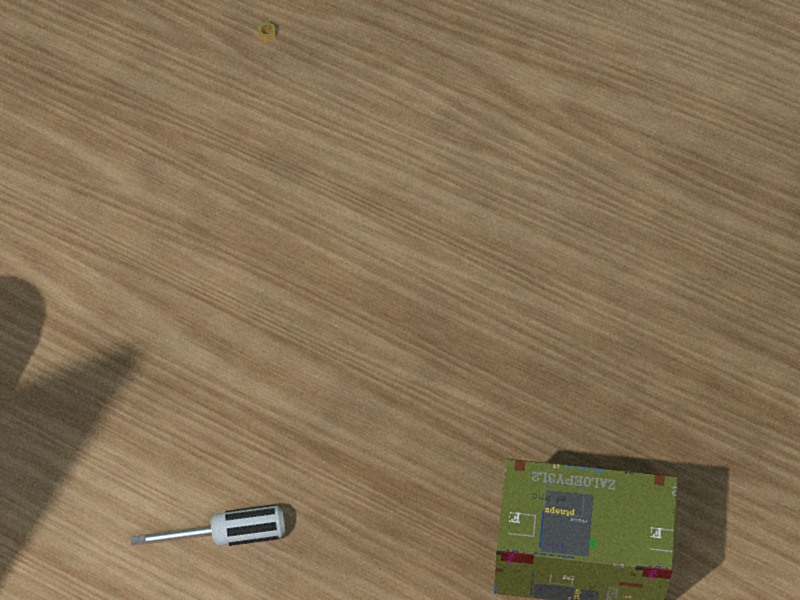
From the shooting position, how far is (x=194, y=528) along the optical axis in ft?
3.974

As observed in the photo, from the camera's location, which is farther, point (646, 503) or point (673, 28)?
point (673, 28)

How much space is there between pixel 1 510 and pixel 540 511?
14.43 inches

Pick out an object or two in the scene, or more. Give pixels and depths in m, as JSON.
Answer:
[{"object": "nut", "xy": [264, 28], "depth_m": 1.422}]

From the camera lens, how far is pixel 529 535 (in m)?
1.136

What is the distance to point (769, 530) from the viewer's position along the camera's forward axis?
3.988 feet

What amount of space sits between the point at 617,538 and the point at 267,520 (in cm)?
23.2

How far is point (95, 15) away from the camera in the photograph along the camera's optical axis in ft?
4.709

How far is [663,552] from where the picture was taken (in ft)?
3.704

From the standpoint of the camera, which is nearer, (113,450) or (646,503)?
(646,503)

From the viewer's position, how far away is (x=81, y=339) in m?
1.297

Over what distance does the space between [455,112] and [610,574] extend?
40.3 cm

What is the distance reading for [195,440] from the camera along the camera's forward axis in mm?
1257

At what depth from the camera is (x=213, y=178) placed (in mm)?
1360

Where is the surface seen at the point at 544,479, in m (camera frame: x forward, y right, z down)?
(1.154, 0.091, 0.113)

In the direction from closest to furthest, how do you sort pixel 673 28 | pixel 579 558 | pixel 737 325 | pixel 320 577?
pixel 579 558, pixel 320 577, pixel 737 325, pixel 673 28

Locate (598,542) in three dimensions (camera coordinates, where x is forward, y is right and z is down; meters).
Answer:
(1.133, 0.122, 0.149)

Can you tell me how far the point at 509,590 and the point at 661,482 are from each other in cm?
12.4
